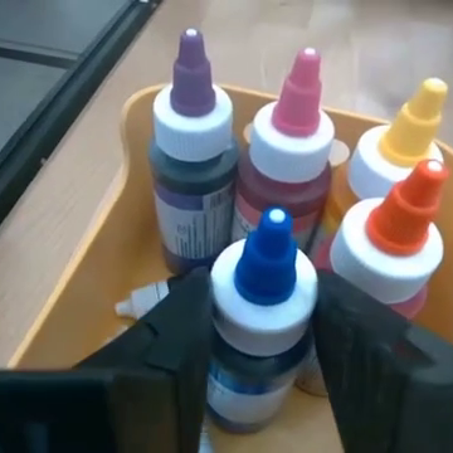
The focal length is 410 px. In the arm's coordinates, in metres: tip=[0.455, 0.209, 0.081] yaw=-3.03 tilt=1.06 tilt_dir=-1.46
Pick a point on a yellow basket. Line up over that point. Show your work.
Yellow basket: at (117, 263)
Spot straight below the gripper: (268, 295)
Offset right in the image ~ -0.058 m
Offset up in the image ~ 0.045 m
Image right, in the arm's axes = (cos(yaw), sin(yaw)) = (cos(-3.03), sin(-3.03)) = (-0.994, -0.111)
Image up, in the arm's axes = (-sin(yaw), cos(yaw)) = (0.111, -0.994)
Move = offset right * image right + offset up * image up = -0.058 * (-0.994, -0.111) + 0.045 * (0.111, -0.994) = (0.063, -0.038) m
Target = tip + move = (0.455, 0.209) + (0.063, -0.038) = (0.518, 0.171) m
Distance to move = sqrt(0.063**2 + (-0.038)**2) = 0.074 m
Lined up before moving (within 0.02 m)? 0.074 >= 0.02, so no
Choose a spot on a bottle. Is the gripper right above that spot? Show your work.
Bottle: at (195, 145)
Spot straight below the gripper: (268, 295)
Offset right in the image ~ -0.022 m
Offset up in the image ~ 0.050 m
Image right, in the arm's axes = (cos(yaw), sin(yaw)) = (cos(-3.03), sin(-3.03)) = (-0.994, -0.111)
Image up, in the arm's axes = (-sin(yaw), cos(yaw)) = (0.111, -0.994)
Move = offset right * image right + offset up * image up = -0.022 * (-0.994, -0.111) + 0.050 * (0.111, -0.994) = (0.027, -0.047) m
Target = tip + move = (0.455, 0.209) + (0.027, -0.047) = (0.482, 0.162) m
Distance to move = sqrt(0.027**2 + (-0.047)**2) = 0.054 m
Lined up (within 0.02 m)? 0.054 >= 0.02, so no
